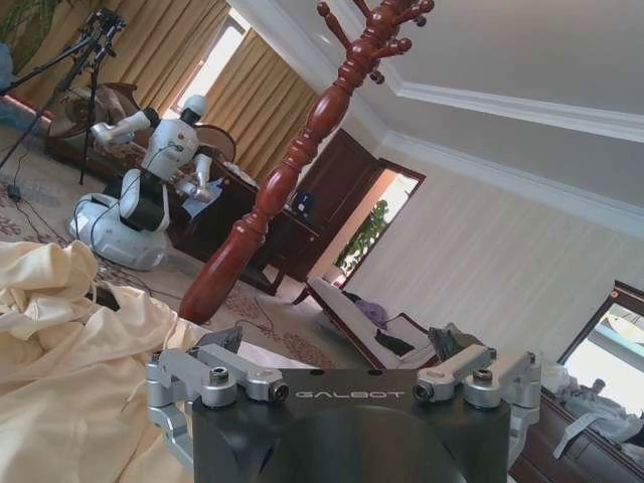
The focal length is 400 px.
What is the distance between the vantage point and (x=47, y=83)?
3981mm

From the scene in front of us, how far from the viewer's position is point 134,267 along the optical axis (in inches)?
94.78

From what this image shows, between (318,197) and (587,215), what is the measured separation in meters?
3.02

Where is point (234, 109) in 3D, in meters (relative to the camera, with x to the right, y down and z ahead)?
(-1.079, -1.754, 5.115)

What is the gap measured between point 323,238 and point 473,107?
272.6 cm

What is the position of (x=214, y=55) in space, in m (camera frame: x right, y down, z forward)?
(-1.269, -2.318, 4.823)

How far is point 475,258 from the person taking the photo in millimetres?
3939

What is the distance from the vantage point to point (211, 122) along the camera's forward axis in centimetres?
502.3

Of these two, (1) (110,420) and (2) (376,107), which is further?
(2) (376,107)

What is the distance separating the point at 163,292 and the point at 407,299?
8.746 feet

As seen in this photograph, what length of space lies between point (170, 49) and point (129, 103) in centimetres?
95.1

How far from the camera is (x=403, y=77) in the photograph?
4102mm

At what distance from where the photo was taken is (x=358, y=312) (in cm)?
389.5

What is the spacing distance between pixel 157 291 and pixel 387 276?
2819mm

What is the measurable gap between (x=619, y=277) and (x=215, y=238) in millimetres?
3338

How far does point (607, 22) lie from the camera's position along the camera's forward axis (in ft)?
6.59

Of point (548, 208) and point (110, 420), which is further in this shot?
point (548, 208)

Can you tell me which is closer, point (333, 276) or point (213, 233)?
point (213, 233)

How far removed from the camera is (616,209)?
3267 mm

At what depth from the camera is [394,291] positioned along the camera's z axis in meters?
4.41

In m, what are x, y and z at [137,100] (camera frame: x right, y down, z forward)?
(-2.087, -1.663, 4.522)

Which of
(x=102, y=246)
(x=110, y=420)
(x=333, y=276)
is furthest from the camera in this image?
(x=333, y=276)

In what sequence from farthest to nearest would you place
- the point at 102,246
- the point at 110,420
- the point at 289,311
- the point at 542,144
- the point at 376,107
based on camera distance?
the point at 376,107 → the point at 289,311 → the point at 542,144 → the point at 102,246 → the point at 110,420
